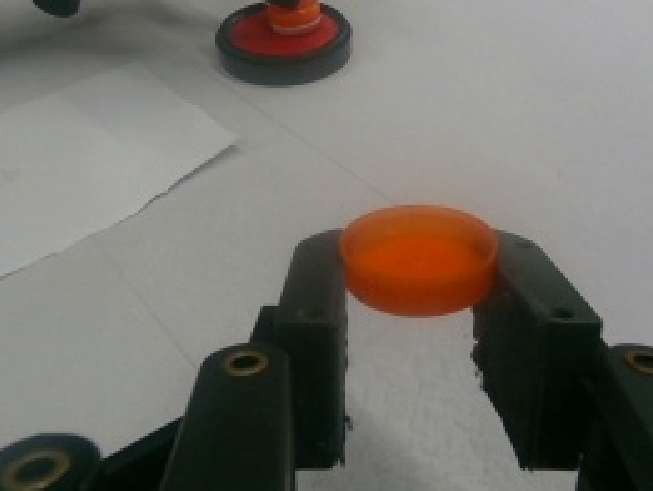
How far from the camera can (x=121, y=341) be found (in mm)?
169

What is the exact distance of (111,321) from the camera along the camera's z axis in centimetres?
17.5

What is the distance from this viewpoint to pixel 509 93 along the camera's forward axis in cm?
25.0

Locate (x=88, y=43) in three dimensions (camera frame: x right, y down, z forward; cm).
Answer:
(-12.8, -10.9, 30.3)

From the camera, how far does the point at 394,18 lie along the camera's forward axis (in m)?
0.31

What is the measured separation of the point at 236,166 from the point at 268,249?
0.160 ft

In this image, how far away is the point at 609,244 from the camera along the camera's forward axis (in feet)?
0.60

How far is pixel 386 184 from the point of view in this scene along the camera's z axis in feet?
0.69

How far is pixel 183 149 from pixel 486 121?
131 millimetres

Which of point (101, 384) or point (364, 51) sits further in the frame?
point (364, 51)

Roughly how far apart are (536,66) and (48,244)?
9.13 inches

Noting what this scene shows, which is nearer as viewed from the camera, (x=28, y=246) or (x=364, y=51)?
(x=28, y=246)

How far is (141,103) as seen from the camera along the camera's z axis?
25.9 centimetres

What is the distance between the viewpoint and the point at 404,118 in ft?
0.79

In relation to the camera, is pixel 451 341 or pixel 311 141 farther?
pixel 311 141

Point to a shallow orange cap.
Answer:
(416,256)

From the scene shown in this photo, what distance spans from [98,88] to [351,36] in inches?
4.96

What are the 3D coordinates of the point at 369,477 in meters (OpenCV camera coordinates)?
(0.011, 0.058, 0.136)
